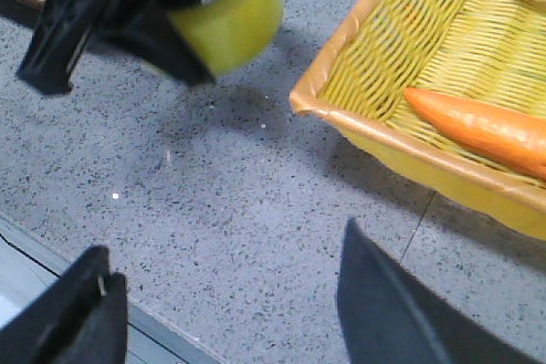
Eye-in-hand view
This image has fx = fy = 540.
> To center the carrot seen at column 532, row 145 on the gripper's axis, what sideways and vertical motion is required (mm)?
The sideways and vertical offset from the gripper's axis to the carrot seen at column 532, row 145 is 167mm right and 41mm down.
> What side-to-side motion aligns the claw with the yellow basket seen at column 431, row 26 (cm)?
The lateral move that lines the hand up with the yellow basket seen at column 431, row 26 is 14.9cm right.
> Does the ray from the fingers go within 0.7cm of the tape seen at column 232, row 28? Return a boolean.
False
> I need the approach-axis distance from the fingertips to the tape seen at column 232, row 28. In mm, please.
The approach-axis offset between the TCP and the tape seen at column 232, row 28 is 219mm.
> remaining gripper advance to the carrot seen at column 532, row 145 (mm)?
The approach depth from the fingertips to the carrot seen at column 532, row 145 is about 181mm.
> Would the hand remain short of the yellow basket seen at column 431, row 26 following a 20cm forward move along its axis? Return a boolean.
True
